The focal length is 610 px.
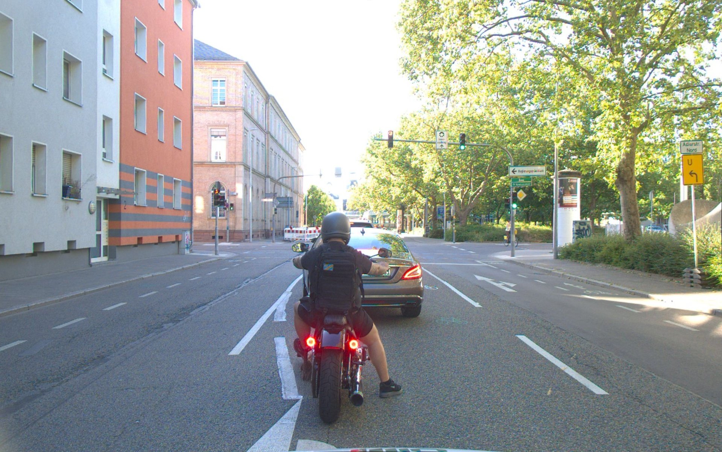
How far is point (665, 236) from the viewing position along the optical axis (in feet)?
60.2

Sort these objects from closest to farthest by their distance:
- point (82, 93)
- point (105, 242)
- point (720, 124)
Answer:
1. point (82, 93)
2. point (105, 242)
3. point (720, 124)

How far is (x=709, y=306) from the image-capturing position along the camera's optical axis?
11.9 metres

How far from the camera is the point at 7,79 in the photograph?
14636 millimetres

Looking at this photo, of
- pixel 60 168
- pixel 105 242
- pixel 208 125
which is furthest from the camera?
pixel 208 125

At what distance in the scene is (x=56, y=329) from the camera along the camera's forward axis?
9075mm

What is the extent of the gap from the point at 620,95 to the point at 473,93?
7543 mm

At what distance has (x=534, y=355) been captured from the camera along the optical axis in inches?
289

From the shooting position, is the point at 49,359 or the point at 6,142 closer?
the point at 49,359

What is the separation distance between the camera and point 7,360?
7071 millimetres

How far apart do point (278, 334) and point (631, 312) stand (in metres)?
6.70

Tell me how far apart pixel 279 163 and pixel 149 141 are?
45.1 meters

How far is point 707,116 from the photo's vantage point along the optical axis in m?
19.4

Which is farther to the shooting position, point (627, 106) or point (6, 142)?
point (627, 106)

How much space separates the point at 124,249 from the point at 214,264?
3408mm

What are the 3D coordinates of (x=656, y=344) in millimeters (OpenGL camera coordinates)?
(3899, -1558, -8173)

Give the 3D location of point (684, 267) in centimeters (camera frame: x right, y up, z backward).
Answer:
(856, -117, -1638)

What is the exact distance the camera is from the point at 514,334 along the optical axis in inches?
340

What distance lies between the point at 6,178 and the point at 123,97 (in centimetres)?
775

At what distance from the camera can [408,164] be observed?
69.3 meters

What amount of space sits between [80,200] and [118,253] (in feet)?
12.7

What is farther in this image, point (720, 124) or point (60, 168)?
point (720, 124)

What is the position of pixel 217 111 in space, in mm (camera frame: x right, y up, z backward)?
(-11797, 8367, -48082)
